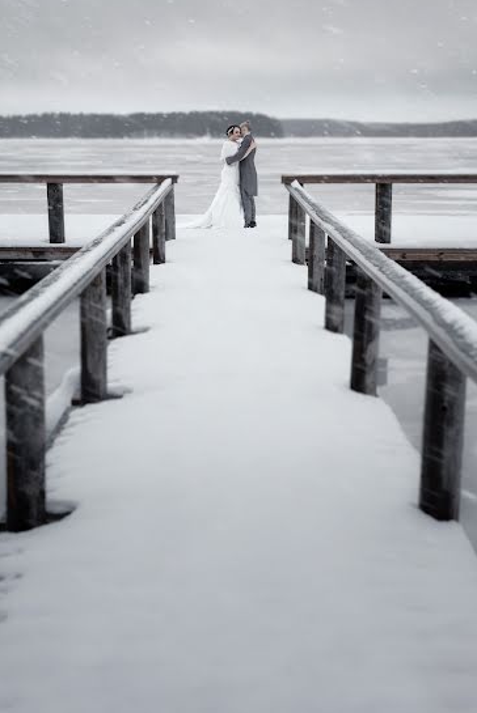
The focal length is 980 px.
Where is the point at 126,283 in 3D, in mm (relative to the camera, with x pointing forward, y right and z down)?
(6364, -728, -477)

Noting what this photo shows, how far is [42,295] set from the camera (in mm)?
3295

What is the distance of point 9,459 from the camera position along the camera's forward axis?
321cm

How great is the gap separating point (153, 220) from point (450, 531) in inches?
303

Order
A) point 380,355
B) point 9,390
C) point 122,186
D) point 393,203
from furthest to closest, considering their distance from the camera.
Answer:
point 122,186 → point 393,203 → point 380,355 → point 9,390

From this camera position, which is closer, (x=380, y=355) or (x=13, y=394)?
(x=13, y=394)

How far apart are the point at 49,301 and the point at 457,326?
1.32 meters

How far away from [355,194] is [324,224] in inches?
1313

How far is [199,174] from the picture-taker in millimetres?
52725

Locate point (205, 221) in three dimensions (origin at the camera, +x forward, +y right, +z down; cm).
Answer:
(1515, -52, -209)

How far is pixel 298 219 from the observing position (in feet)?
34.7

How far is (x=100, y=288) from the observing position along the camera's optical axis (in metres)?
4.80

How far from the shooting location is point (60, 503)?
11.6 ft

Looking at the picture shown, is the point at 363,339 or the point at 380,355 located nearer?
the point at 363,339

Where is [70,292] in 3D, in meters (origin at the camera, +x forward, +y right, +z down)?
(3.54, -0.61, -0.23)

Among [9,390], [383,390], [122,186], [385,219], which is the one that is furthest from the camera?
[122,186]

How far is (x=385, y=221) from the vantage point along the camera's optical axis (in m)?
12.2

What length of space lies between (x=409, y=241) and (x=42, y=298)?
10.0 m

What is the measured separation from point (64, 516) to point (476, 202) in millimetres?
28487

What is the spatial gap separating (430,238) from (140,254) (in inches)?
238

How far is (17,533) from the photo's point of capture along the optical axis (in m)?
3.28

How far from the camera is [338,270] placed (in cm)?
649

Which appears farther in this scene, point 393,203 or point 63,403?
point 393,203
